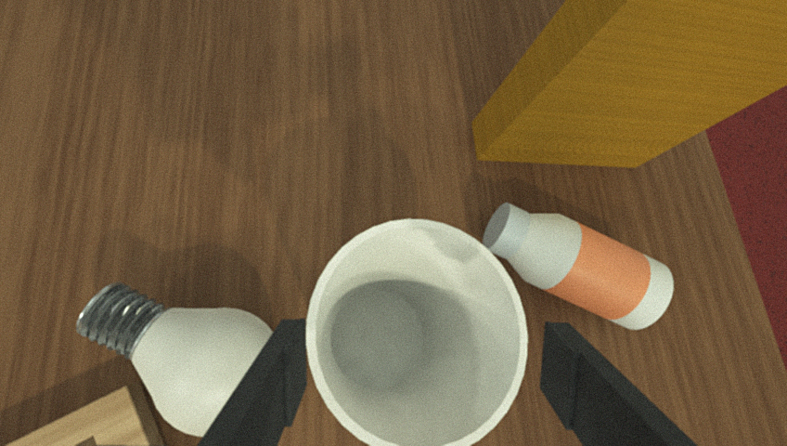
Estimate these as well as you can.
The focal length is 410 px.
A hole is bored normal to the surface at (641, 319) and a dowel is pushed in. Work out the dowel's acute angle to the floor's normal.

62°

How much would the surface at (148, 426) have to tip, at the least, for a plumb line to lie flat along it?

0°

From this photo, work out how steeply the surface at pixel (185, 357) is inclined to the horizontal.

24°

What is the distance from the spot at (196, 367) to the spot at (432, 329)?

11.4 cm

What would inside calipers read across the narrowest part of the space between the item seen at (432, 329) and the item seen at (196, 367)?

1.7 cm

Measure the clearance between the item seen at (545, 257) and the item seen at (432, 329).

4.5 cm

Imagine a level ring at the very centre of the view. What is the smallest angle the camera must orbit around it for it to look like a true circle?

22°

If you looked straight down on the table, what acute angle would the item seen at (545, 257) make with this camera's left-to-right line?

22°

